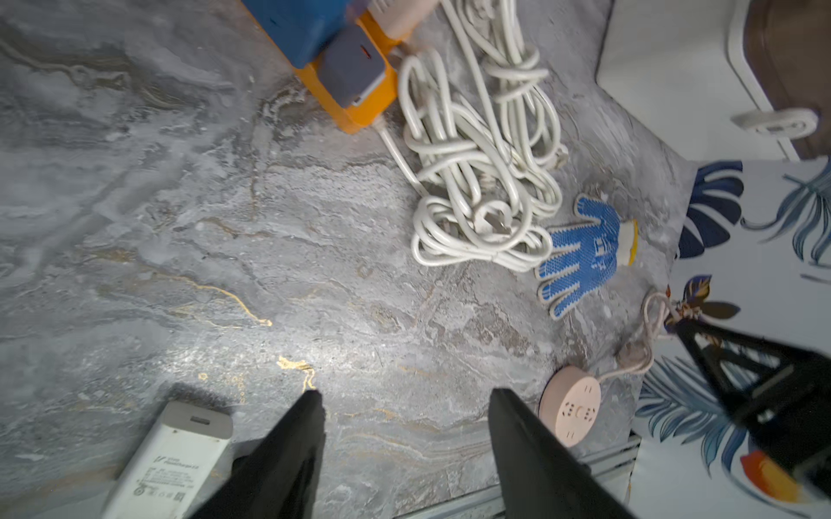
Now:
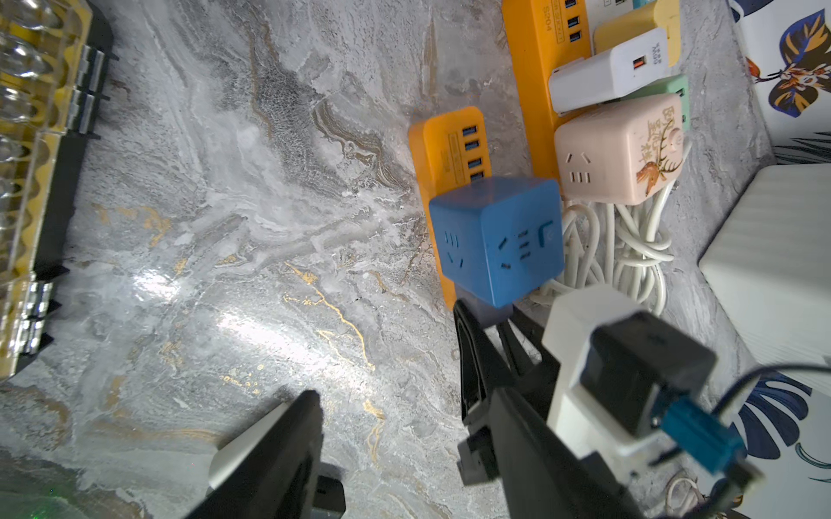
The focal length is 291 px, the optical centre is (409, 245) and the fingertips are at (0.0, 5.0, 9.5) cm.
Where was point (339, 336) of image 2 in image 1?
[205, 306]
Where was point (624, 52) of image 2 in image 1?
out of view
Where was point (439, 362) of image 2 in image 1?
[347, 286]
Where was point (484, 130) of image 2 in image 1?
out of view
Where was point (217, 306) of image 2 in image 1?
[8, 333]
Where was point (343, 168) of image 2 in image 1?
[87, 105]
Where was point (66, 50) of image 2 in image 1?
out of view
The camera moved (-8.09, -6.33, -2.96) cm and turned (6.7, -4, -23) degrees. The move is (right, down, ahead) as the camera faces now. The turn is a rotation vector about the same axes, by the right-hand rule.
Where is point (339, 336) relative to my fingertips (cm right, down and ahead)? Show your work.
Same point in image 1: (205, 306)
Lens distortion: small
Without the rotation = (205, 306) rotated by (-6.7, 4, 23) degrees = (217, 259)
Parallax in x = 217 - 339 = -122 px
Pixels from centre = 217 - 409 = -192 px
Depth = (focal length * move right - pixels from centre * move ahead) / parallax = (291 * (-8.09) - (-192) * (-2.96)) / (-122) = (-2354.19 - 568.32) / (-122) = -2922.51 / (-122) = 24.0 cm
Right of the camera ~ -5.7 cm
Down from the camera ~ 7.1 cm
From the fingertips = (right, down, depth) - fingertips = (-5.7, 7.1, 24.0) - (0.0, 5.0, 9.5) = (-5.7, 2.1, 14.5) cm
Between the fingers? no
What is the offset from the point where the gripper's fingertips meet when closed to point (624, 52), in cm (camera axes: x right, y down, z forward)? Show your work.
Same point in image 1: out of view, so can't triangulate
Depth by eye ~ 17.8 cm
Right of the camera ~ 13.2 cm
Down from the camera ~ -11.0 cm
From the fingertips = (right, down, depth) - fingertips = (13.2, -11.0, 17.8) - (0.0, 5.0, 9.5) = (13.2, -16.0, 8.3) cm
Between the fingers? no
